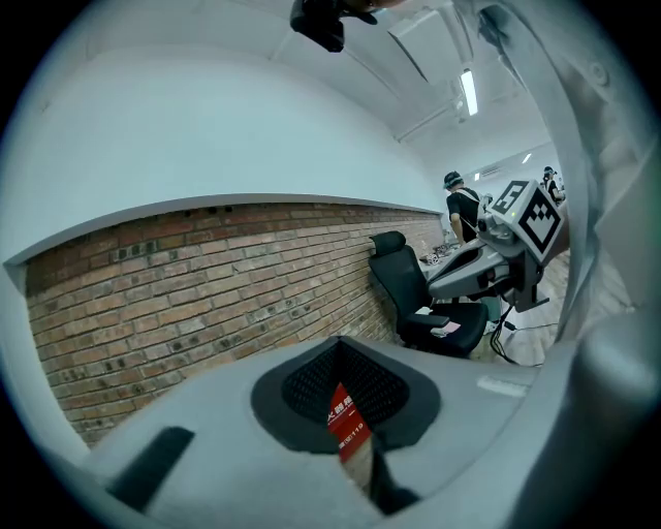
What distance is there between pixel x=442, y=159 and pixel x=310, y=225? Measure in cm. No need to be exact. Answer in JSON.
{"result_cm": 379}
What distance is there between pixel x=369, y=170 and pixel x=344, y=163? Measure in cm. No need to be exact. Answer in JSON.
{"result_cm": 32}
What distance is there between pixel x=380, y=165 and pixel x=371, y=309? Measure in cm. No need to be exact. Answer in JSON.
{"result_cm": 139}
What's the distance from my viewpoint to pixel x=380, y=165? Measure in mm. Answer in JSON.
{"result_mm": 1413}
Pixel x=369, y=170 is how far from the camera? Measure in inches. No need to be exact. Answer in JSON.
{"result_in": 49}
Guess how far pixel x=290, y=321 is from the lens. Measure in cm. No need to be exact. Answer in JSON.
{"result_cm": 74}
